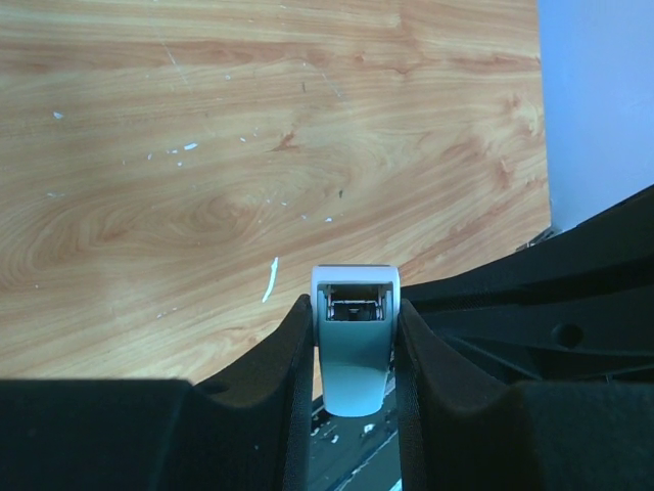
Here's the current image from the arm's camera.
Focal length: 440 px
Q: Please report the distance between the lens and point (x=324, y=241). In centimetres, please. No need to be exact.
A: Roughly 36 centimetres.
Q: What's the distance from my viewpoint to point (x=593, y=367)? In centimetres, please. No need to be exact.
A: Depth: 15 centimetres.
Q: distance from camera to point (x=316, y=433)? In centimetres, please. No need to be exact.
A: Approximately 37 centimetres.
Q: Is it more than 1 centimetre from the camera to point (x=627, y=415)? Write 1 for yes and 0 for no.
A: 1
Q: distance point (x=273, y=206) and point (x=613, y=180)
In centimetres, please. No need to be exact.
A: It's about 58 centimetres.
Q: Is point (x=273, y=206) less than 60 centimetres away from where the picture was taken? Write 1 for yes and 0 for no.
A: 1
